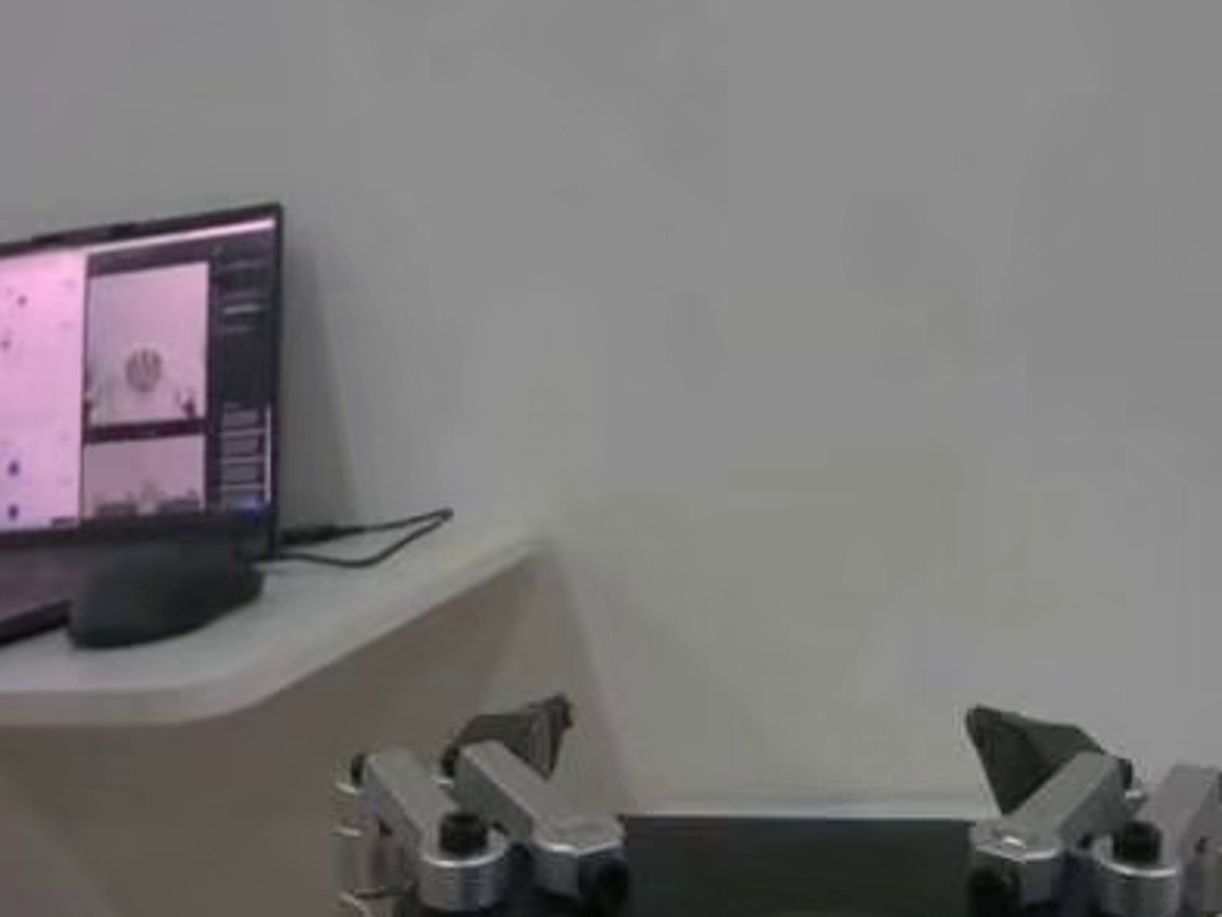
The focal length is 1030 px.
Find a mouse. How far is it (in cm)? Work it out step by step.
Position in the image: (157, 592)
Edges: (71, 610), (260, 572)
Apparent size = √((260 − 71)² + (610 − 572)²) = 193 px
Real size ≈ 9.6 cm
Distance from the camera = focal length × real size / apparent size = 1030 × 9.6 / 193 = 51.2 cm
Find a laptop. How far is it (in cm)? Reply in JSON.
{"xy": [88, 340], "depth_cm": 78.7}
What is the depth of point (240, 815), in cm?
82.7
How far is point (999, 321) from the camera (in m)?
0.659
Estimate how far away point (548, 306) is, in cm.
73.3
